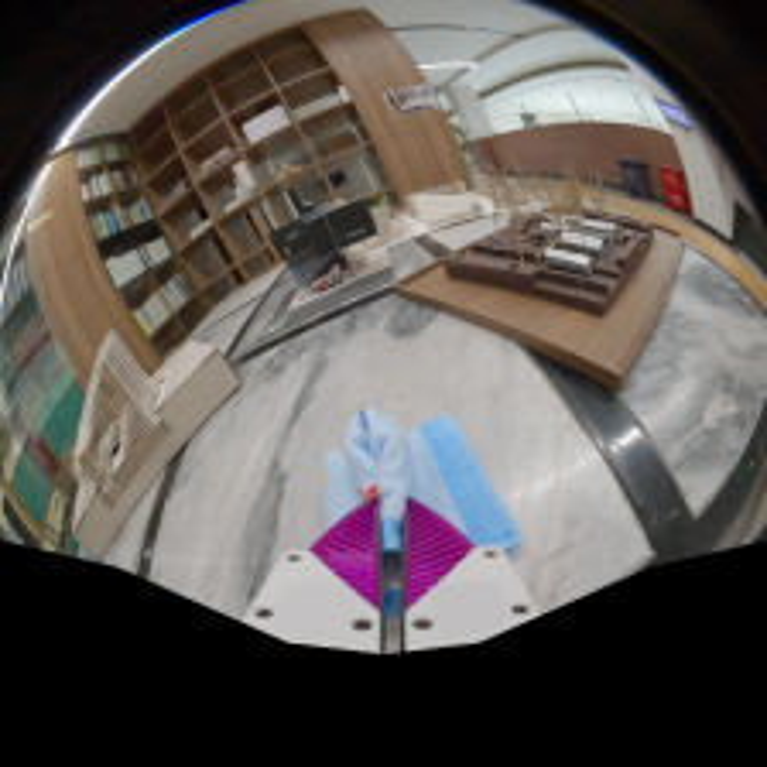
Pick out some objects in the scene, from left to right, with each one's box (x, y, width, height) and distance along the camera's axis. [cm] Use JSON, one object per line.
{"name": "black monitor", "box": [271, 199, 106, 89], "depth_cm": 75.9}
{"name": "wooden board", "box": [397, 229, 284, 161], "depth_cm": 24.6}
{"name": "white architectural model", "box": [407, 181, 89, 48], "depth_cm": 91.6}
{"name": "brown architectural model", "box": [445, 212, 209, 103], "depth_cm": 30.9}

